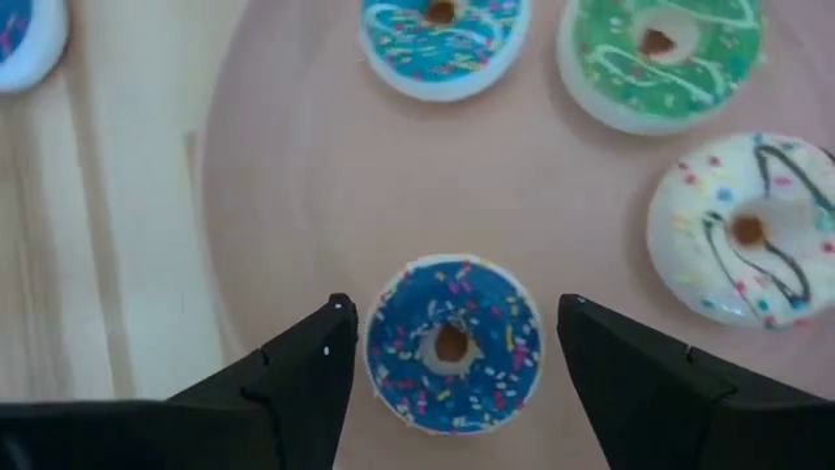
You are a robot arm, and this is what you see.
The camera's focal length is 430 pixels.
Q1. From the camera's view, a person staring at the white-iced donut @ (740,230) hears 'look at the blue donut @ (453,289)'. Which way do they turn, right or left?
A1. left

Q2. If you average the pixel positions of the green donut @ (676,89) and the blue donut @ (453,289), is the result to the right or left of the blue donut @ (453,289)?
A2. right

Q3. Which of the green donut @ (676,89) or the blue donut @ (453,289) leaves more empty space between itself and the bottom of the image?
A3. the green donut

